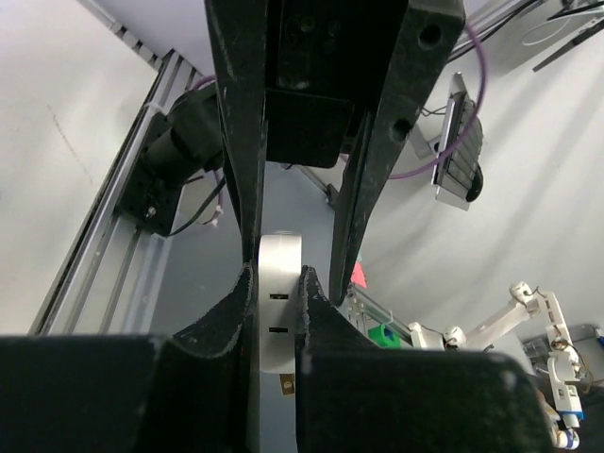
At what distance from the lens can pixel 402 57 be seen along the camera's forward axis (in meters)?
0.123

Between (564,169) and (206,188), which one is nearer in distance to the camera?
(206,188)

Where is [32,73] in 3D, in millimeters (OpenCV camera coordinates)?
(-300, -174, 408)

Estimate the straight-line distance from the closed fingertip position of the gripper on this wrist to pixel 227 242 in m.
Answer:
0.414

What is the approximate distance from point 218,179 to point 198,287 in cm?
19.3

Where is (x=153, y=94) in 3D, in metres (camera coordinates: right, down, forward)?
(-0.227, -0.207, 0.566)

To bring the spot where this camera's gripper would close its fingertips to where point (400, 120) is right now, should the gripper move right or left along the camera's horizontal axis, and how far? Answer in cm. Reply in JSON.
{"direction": "right", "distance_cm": 4.3}

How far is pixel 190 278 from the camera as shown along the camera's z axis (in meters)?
0.462

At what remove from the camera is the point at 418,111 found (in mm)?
135

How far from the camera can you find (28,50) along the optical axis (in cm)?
41.6

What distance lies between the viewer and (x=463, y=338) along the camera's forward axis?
34.60 inches

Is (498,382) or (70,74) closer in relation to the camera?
(498,382)

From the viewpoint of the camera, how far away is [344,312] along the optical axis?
0.754 m

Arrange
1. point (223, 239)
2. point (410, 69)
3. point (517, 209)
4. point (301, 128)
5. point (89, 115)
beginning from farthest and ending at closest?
point (517, 209), point (223, 239), point (89, 115), point (301, 128), point (410, 69)

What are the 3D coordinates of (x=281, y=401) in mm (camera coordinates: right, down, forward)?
(-3, 25, 53)

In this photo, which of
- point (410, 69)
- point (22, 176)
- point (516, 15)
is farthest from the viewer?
point (516, 15)

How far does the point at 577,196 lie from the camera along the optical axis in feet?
3.623

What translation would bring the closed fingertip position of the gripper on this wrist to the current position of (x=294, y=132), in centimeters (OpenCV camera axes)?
(0.3, -6.4, 2.7)

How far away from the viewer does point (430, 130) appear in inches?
30.74

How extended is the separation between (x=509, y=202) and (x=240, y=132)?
3.878 ft

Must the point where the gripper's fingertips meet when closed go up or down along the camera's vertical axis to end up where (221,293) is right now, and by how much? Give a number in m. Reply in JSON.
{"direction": "down", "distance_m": 0.068}

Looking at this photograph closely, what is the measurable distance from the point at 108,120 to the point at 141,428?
1.708ft

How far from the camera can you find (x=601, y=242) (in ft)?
4.212

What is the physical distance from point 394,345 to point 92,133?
70.1cm

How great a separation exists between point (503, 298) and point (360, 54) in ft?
5.567

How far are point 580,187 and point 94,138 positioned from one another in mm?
1244

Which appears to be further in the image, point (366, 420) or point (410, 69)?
point (410, 69)
